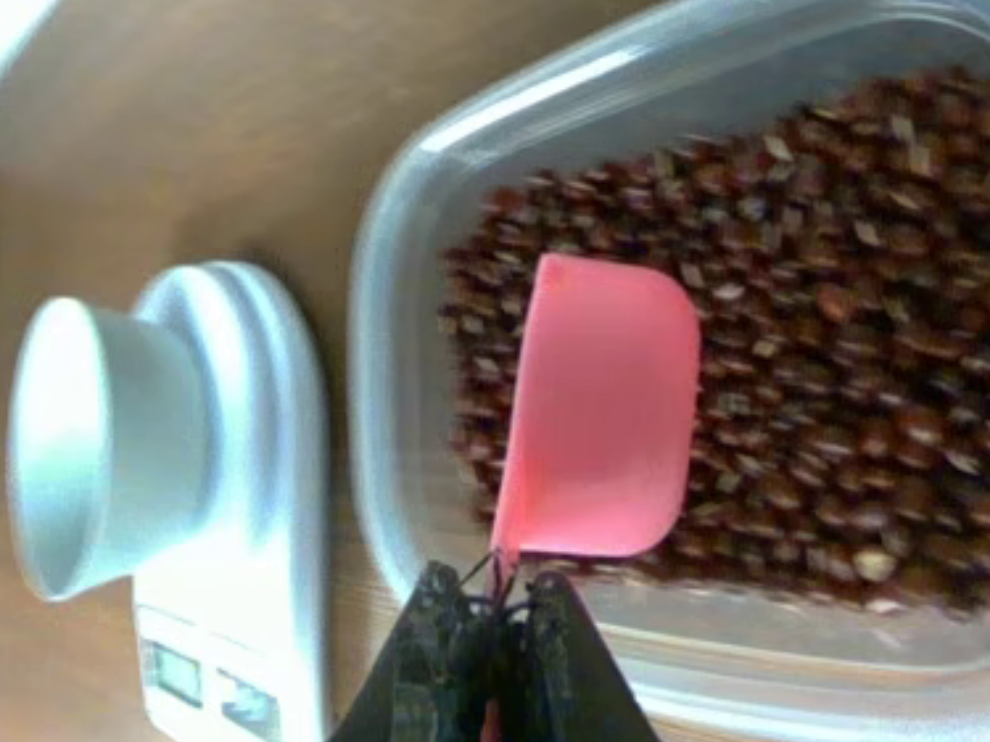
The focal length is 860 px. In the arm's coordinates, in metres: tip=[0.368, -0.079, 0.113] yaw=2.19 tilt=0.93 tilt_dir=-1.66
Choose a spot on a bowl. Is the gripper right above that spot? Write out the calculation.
Bowl: at (880, 6)
Where the gripper would land: (842, 539)
Gap right in the picture ≈ 0.023 m
Gap up in the picture ≈ 0.081 m
Picture right, in the arm's axes = (cos(yaw), sin(yaw)) = (cos(2.19), sin(2.19)) = (-0.580, 0.814)
Picture up, in the arm's axes = (-sin(yaw), cos(yaw)) = (-0.814, -0.580)
Move = gap right × picture right + gap up × picture up = 0.023 × (-0.580, 0.814) + 0.081 × (-0.814, -0.580) = (-0.079, -0.028) m
Goal = tip + move = (0.368, -0.079) + (-0.079, -0.028) = (0.289, -0.107) m
Distance to move = √((-0.079)² + (-0.028)²) = 0.084 m
Lined up (within 0.02 m)? 0.084 ≥ 0.02, so no
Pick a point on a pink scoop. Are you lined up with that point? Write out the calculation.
Pink scoop: at (611, 349)
Where the gripper would land: (842, 539)
Gap right in the picture ≈ 0.003 m
Gap up in the picture ≈ 0.030 m
Picture right, in the arm's axes = (cos(yaw), sin(yaw)) = (cos(2.19), sin(2.19)) = (-0.580, 0.814)
Picture up, in the arm's axes = (-sin(yaw), cos(yaw)) = (-0.814, -0.580)
Move = gap right × picture right + gap up × picture up = 0.003 × (-0.580, 0.814) + 0.030 × (-0.814, -0.580) = (-0.026, -0.015) m
Goal = tip + move = (0.368, -0.079) + (-0.026, -0.015) = (0.342, -0.094) m
Distance to move = √((-0.026)² + (-0.015)²) = 0.030 m
Lined up (within 0.02 m)? 0.030 ≥ 0.02, so no
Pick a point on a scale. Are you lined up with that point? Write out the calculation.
Scale: at (231, 590)
Where the gripper would land: (842, 539)
Gap right in the picture ≈ -0.274 m
Gap up in the picture ≈ -0.054 m
Picture right, in the arm's axes = (cos(yaw), sin(yaw)) = (cos(2.19), sin(2.19)) = (-0.580, 0.814)
Picture up, in the arm's axes = (-sin(yaw), cos(yaw)) = (-0.814, -0.580)
Move = gap right × picture right + gap up × picture up = -0.274 × (-0.580, 0.814) + (-0.054) × (-0.814, -0.580) = (0.203, -0.192) m
Goal = tip + move = (0.368, -0.079) + (0.203, -0.192) = (0.571, -0.271) m
Distance to move = √(0.203² + (-0.192)²) = 0.279 m
Lined up (within 0.02 m)? 0.279 ≥ 0.02, so no
